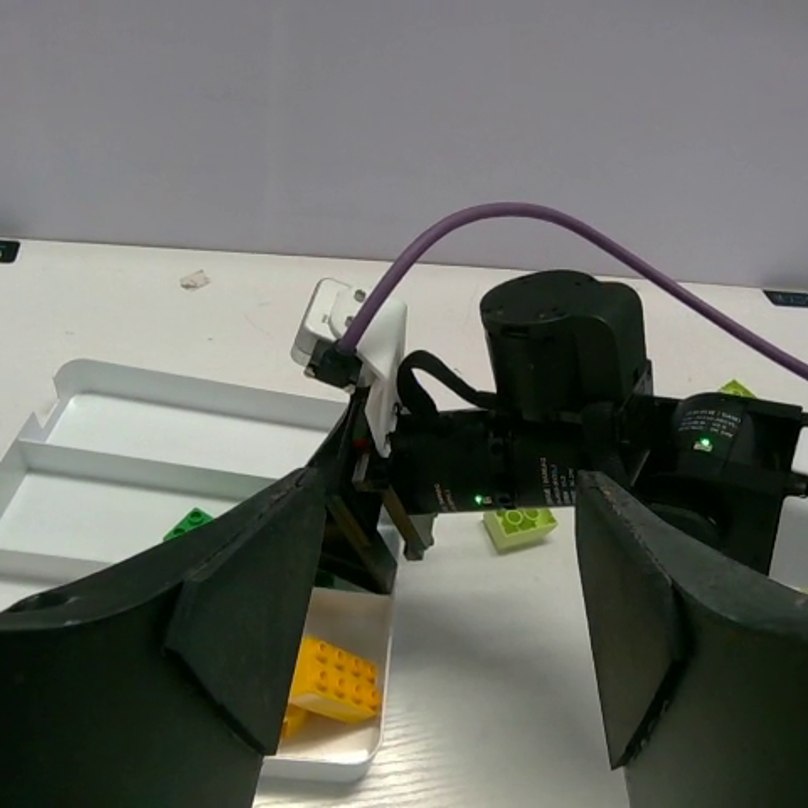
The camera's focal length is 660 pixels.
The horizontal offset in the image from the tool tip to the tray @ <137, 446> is 246 mm left.
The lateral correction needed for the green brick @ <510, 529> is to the right.
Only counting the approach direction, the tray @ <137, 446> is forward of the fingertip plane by 208 mm.
